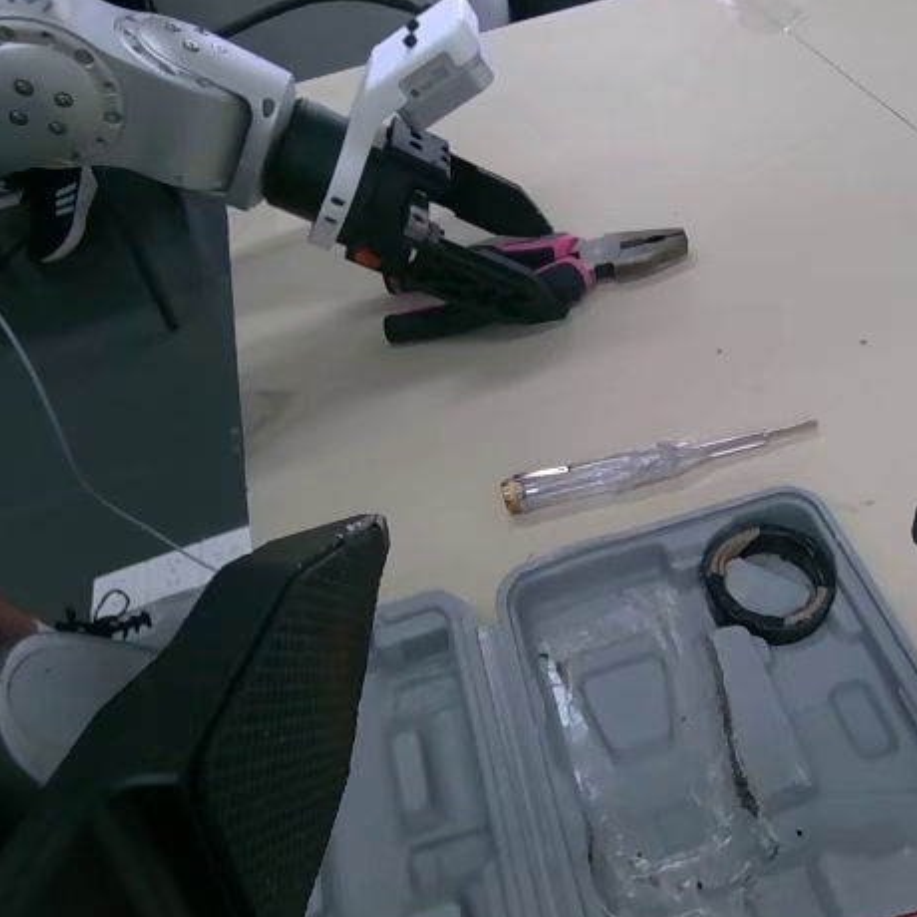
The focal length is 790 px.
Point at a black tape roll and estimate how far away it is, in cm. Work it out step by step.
Pixel: (796, 547)
Endpoints: (702, 584), (834, 584)
Apparent span = 834 − 702 = 132 px
Real span ≈ 4.4 cm
Depth = focal length × real span / apparent span = 790 × 4.4 / 132 = 26.3 cm
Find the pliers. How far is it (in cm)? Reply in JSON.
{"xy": [569, 264], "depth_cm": 38.1}
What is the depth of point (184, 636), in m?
0.066
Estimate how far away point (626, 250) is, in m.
0.395
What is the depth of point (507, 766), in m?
0.241
